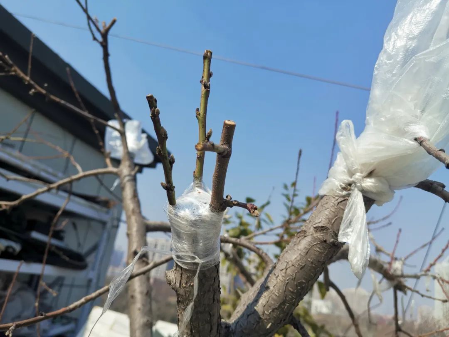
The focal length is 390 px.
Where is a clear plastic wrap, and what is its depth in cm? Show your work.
Position in the image: (195, 229)
Endpoints: (193, 183), (196, 268)
Apparent span = sqrt((196 - 193)^2 + (268 - 183)^2) = 85 px
Physical span: about 7.8 cm
Distance = focal length * physical span / apparent span = 390 * 7.8 / 85 = 35.8 cm
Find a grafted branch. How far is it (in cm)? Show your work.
Position in the image: (222, 168)
Endpoints: (215, 211), (229, 120)
Apparent span = sqrt((229 - 215)^2 + (211 - 120)^2) = 92 px
Physical span: about 7.7 cm
Distance = focal length * physical span / apparent span = 390 * 7.7 / 92 = 32.6 cm
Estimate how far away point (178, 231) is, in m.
0.36
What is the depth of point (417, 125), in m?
0.44
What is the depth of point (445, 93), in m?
0.45
